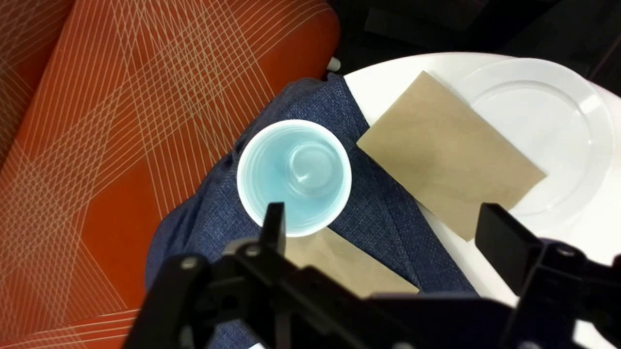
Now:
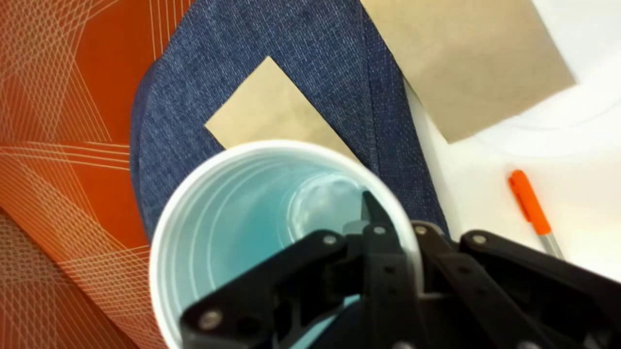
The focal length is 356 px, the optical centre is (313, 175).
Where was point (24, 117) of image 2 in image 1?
[28, 308]
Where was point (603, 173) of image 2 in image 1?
[594, 234]
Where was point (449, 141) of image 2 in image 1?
[466, 240]
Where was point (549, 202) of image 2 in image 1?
hidden
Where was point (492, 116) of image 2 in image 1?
hidden
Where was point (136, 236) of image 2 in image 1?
out of view
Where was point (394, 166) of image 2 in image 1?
[430, 273]
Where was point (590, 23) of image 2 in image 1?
[537, 132]
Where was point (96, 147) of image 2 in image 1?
[111, 317]
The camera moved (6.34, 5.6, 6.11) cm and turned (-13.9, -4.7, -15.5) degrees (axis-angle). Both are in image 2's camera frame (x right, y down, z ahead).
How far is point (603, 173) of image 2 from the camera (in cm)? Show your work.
In image 1: (594, 234)
Lens distortion: small
Without the rotation = (594, 234) rotated by (13.9, 4.7, 15.5) degrees = (617, 228)
Shift in y = 228 - 173 = 55 px
Pixels from centre = 228 - 175 = 53 px
Depth = (focal length · move down - pixels from centre · move ahead) / shift = (356 · 5.6 - 53 · 6.11) / 55 = (1993.6 - 323.83) / 55 = 1669.77 / 55 = 30.4 cm
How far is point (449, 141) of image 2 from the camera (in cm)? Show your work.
In image 1: (466, 240)
Lens distortion: small
Without the rotation = (466, 240) rotated by (13.9, 4.7, 15.5) degrees = (485, 197)
Shift in y = 197 - 141 = 56 px
Pixels from centre = 197 - 175 = 22 px
Depth = (focal length · move down - pixels from centre · move ahead) / shift = (356 · 5.6 - 22 · 6.11) / 56 = (1993.6 - 134.42) / 56 = 1859.18 / 56 = 33.2 cm
